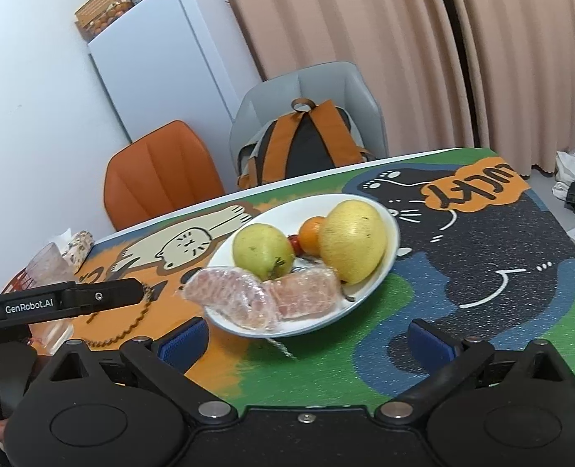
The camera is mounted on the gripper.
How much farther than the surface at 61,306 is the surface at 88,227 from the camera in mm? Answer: about 842 mm
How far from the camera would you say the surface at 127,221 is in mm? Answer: about 1103 mm
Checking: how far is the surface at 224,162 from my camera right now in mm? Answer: about 1197 mm
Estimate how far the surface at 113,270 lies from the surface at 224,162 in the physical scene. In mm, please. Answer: about 748 mm
